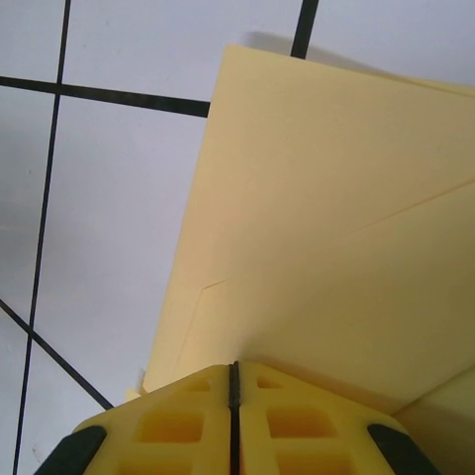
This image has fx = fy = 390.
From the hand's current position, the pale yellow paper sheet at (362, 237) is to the right.
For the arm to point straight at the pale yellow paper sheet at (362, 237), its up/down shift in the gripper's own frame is 4.0 centimetres up.
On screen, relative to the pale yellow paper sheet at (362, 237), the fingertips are lower.
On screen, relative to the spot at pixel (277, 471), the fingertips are higher.
